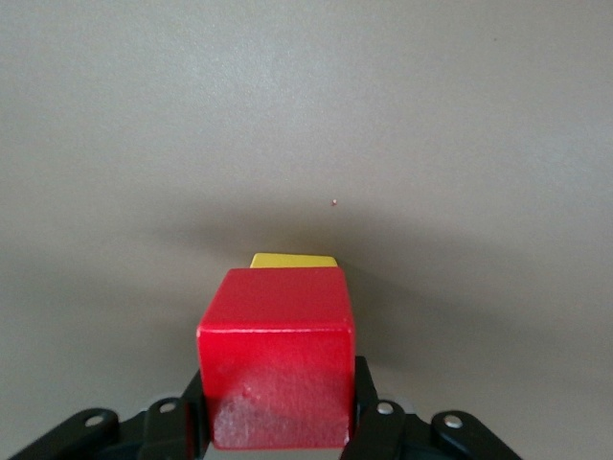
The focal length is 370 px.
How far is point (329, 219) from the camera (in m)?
0.228
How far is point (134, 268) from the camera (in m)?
0.229
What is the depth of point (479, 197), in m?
0.229
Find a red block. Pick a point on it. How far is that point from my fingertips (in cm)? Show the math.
Where the fingertips would meet: pixel (286, 374), depth: about 16.4 cm
Red block: pixel (278, 330), depth: about 11.6 cm
Forward = object depth - fingertip depth = 11.6 - 16.4 = -4.8 cm
Right of the fingertips: about 0.1 cm
Down from the fingertips: about -3.2 cm
Straight-line distance = sqrt(forward^2 + right^2 + down^2) = sqrt((-4.8)^2 + 0.1^2 + (-3.2)^2) = 5.8 cm
